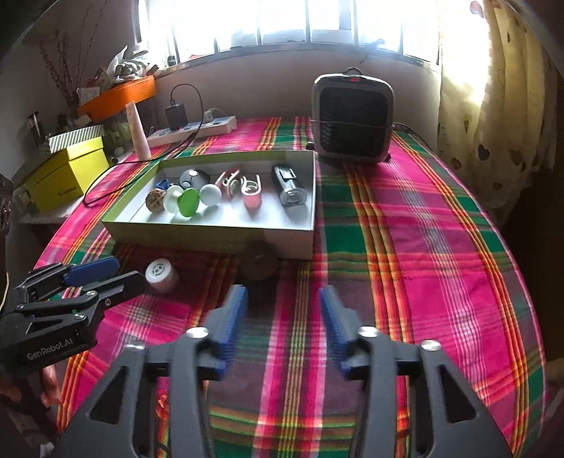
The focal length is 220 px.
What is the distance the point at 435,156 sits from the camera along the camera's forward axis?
0.340 meters

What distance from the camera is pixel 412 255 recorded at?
17.7 cm

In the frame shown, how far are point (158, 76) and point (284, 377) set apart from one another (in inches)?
33.31

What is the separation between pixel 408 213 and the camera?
21.7 cm

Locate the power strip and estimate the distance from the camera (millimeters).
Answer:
(192,129), 446 millimeters

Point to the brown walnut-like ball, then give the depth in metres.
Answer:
[259, 261], 0.161 metres

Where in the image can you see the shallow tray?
[219,234]

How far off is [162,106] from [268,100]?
1.229 ft

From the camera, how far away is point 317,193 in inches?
9.98

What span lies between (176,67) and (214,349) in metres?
0.790

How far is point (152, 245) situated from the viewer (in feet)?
0.682

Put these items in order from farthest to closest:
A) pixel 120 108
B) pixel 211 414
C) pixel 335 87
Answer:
1. pixel 120 108
2. pixel 335 87
3. pixel 211 414

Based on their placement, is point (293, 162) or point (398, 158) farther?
point (398, 158)

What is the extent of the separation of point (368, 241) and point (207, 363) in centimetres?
17.6

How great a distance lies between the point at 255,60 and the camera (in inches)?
18.52

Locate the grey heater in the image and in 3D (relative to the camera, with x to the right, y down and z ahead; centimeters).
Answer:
(353, 118), at (9.9, -16.0, 25.2)

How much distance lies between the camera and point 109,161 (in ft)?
1.516

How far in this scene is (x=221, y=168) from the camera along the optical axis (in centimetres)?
29.2

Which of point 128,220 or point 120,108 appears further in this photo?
point 120,108

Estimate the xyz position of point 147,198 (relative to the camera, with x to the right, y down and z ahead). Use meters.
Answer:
(-0.166, -0.047, 0.233)

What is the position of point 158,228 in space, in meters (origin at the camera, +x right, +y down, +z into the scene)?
(-0.115, -0.007, 0.183)
